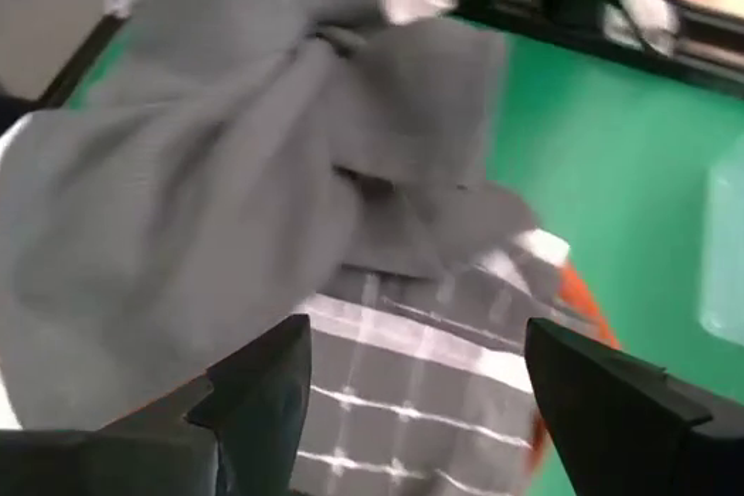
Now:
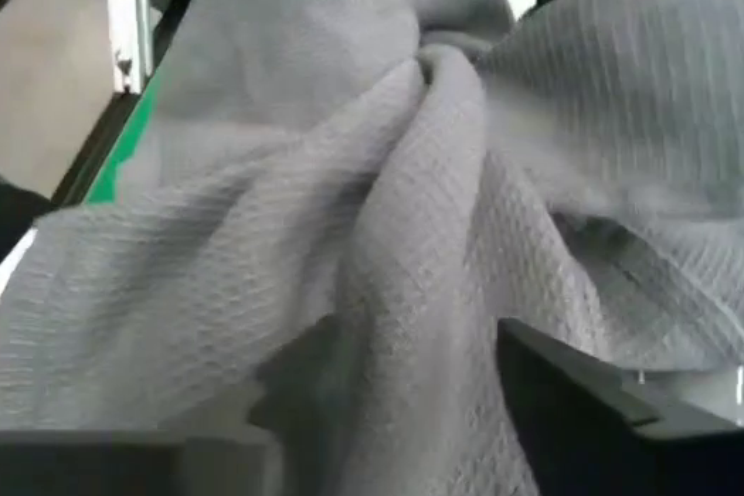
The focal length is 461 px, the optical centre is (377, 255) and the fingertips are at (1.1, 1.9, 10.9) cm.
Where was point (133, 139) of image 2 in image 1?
[107, 62]
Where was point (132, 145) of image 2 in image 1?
[104, 67]
